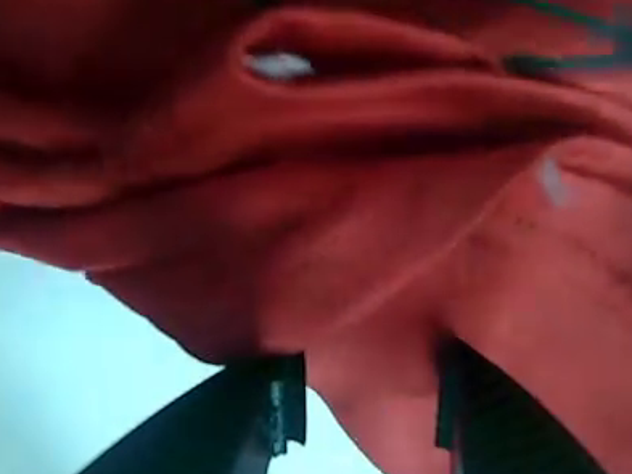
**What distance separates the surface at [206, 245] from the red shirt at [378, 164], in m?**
It comes to 0.033 metres.

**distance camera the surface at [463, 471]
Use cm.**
Depth: 9.6 centimetres.

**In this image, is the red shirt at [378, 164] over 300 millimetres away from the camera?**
no

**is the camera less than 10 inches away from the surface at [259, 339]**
yes

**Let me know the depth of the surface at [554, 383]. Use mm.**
About 146 millimetres from the camera.

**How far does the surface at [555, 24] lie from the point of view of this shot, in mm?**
114 millimetres or so.

